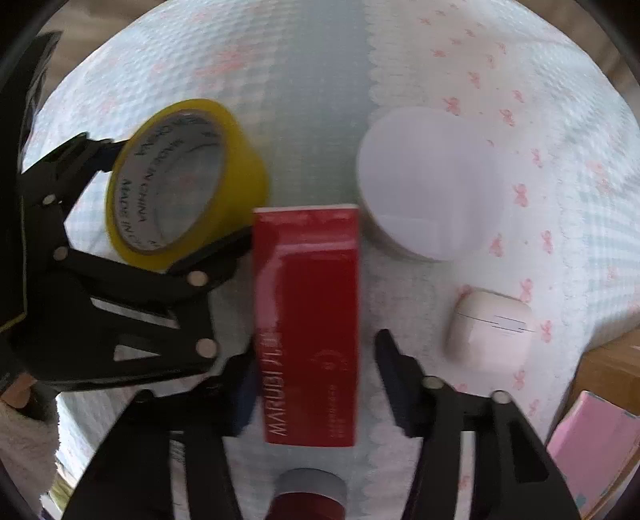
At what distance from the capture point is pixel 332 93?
0.119m

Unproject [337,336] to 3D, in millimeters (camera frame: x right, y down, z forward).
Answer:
(6, 23, 86)

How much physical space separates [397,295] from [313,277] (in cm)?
5.3

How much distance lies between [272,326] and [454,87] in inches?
7.14

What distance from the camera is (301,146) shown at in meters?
0.121

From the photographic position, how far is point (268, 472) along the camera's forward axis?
12.4 centimetres

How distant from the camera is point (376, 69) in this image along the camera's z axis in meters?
0.116

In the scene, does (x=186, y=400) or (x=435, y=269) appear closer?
(x=186, y=400)

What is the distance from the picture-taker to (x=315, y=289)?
87mm

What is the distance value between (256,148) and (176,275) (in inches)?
3.39

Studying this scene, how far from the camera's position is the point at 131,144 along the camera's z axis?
0.093 m

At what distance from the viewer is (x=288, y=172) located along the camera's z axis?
0.122 metres

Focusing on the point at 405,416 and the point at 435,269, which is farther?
the point at 435,269

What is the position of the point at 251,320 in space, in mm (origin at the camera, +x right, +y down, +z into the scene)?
(-37, 25, 124)

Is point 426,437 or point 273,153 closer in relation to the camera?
point 426,437

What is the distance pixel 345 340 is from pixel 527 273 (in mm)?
120

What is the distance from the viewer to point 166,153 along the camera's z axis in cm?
11.8

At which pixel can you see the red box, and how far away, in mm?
(308, 320), 87 mm
